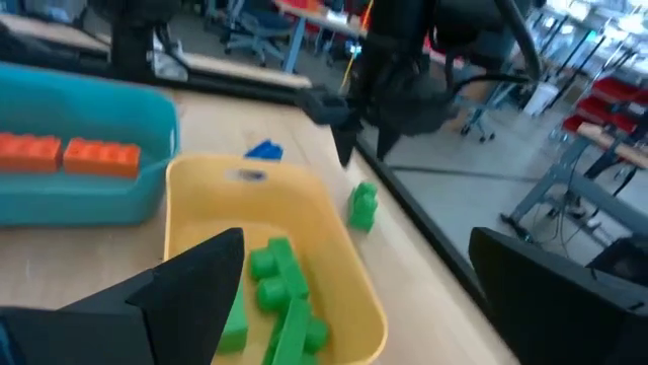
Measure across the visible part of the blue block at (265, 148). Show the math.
Real size ~ 4.0 cm
Opposite edges: (253, 148), (281, 150)
Size in pixels = sqrt((281 - 253)**2 + (150 - 148)**2) = 28 px
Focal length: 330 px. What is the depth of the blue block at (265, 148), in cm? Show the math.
Depth = focal length * real size / size in pixels = 330 * 4.0 / 28 = 47.1 cm
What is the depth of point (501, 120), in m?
4.892
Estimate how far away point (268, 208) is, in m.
0.343
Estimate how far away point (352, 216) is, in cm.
40.8
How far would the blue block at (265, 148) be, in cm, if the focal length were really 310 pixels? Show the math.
Depth = focal length * real size / size in pixels = 310 * 4.0 / 28 = 44.3 cm
